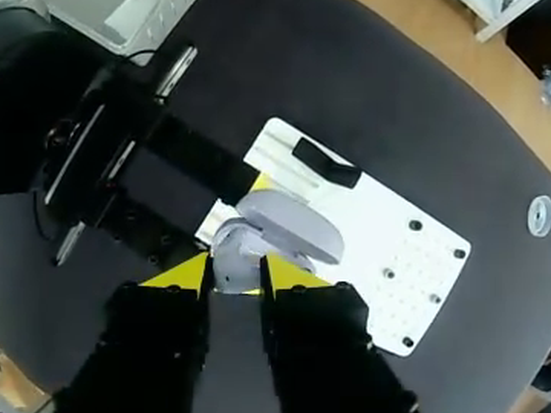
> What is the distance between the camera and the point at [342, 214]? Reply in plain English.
The point at [342, 214] has a depth from the camera of 33.5 cm.
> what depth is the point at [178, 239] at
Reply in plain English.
Seen from the camera, the point at [178, 239] lies at a depth of 14.8 cm.
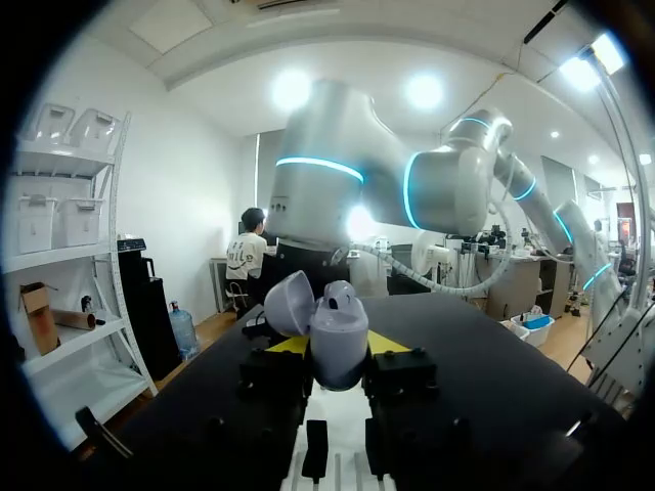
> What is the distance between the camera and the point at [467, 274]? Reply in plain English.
The point at [467, 274] has a depth from the camera of 210.4 cm.
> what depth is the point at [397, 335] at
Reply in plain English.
Seen from the camera, the point at [397, 335] lies at a depth of 43.9 cm.
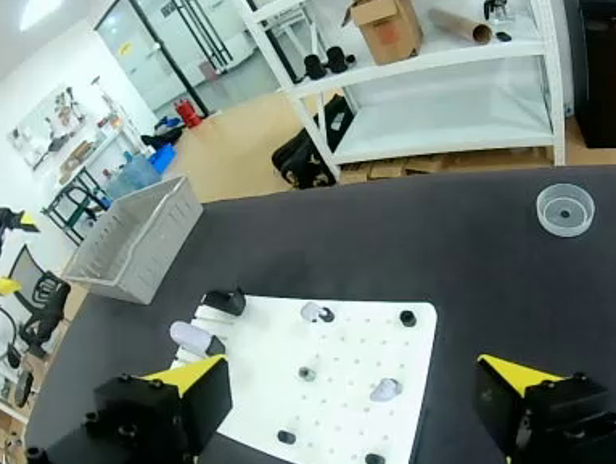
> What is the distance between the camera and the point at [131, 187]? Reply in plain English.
The point at [131, 187] has a depth from the camera of 254.9 cm.
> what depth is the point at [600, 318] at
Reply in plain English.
Seen from the camera, the point at [600, 318] lies at a depth of 18.5 cm.
